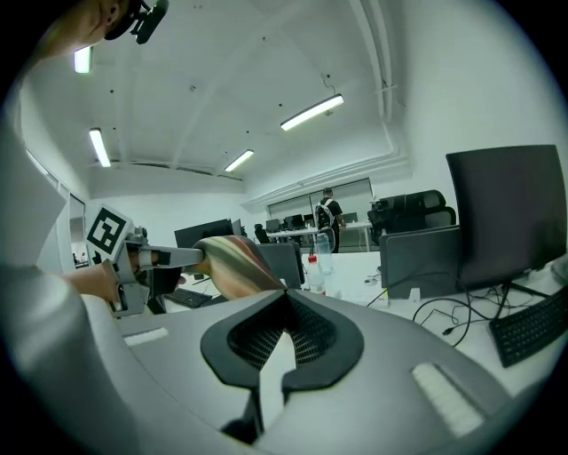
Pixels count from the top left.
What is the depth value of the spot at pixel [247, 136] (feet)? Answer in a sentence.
The z-distance from the camera to the spot at pixel [247, 136] is 9.8 ft.

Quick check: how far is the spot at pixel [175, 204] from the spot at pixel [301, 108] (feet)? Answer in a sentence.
The Euclidean distance from the spot at pixel [175, 204] to the spot at pixel [301, 108] measures 13.6 ft.

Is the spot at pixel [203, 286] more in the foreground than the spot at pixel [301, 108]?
Yes

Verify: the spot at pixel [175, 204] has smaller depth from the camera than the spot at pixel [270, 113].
No

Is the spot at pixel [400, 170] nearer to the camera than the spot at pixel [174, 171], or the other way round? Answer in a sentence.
Comparing how far the spot at pixel [174, 171] and the spot at pixel [400, 170] are from the camera, the nearer is the spot at pixel [400, 170].

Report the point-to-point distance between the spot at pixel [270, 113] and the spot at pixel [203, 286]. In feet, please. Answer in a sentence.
The estimated distance from the spot at pixel [203, 286] to the spot at pixel [270, 113] is 10.6 ft.

